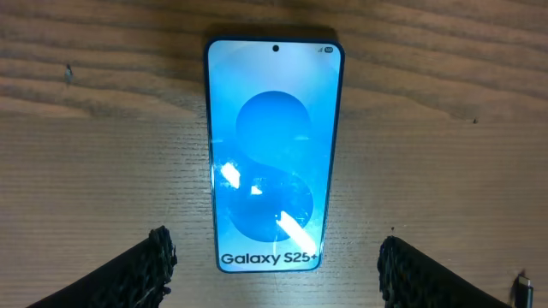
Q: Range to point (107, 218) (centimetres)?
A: ~18.5 centimetres
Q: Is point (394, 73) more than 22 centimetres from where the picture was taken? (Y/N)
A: N
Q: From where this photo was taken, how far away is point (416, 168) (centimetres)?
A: ~19.3 centimetres
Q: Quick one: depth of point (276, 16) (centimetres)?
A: ~15.0 centimetres
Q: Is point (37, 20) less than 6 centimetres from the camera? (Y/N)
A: N
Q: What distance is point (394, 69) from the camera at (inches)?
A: ~6.6 inches
